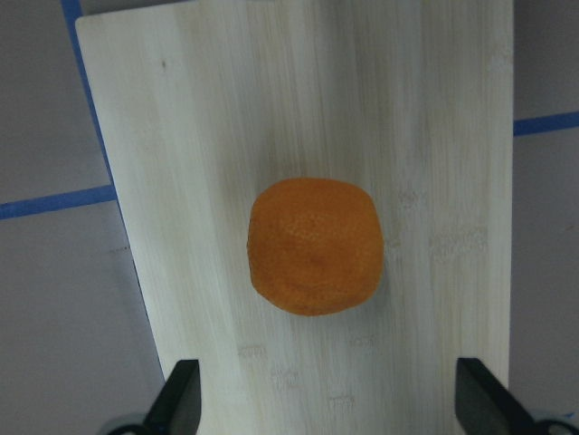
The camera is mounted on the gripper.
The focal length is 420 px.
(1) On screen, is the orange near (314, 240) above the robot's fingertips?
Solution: yes
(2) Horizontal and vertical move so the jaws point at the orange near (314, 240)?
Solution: 0.002 meters to the left, then 0.044 meters up
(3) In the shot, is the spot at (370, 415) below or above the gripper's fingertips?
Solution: below
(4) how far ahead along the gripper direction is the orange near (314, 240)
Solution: 0.036 meters
